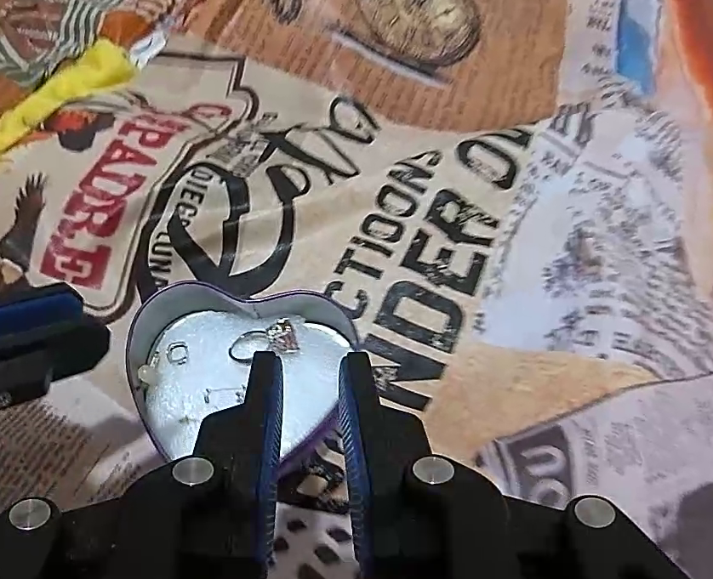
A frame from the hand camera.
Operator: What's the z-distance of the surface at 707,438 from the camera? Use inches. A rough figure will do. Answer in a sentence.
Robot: From where the picture was taken, the surface at 707,438 is about 8 in away.
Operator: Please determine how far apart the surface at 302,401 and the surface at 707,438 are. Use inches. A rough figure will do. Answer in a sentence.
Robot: Measured in 3D, the distance from the surface at 302,401 to the surface at 707,438 is 8 in.
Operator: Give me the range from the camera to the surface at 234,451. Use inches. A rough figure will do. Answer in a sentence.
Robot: From where the picture was taken, the surface at 234,451 is about 3 in away.
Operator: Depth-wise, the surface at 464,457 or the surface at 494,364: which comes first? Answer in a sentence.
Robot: For the surface at 464,457 versus the surface at 494,364, closer to the camera is the surface at 464,457.
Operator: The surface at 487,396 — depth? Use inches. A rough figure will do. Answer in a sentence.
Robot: The scene depth at the surface at 487,396 is 9 in.
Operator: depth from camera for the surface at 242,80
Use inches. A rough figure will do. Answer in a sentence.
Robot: The surface at 242,80 has a depth from the camera of 17 in.
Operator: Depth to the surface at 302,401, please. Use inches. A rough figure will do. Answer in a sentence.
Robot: By my estimate, the surface at 302,401 is 8 in from the camera.
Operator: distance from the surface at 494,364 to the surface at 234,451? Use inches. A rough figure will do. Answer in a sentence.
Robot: The actual distance between the surface at 494,364 and the surface at 234,451 is close to 7 in.
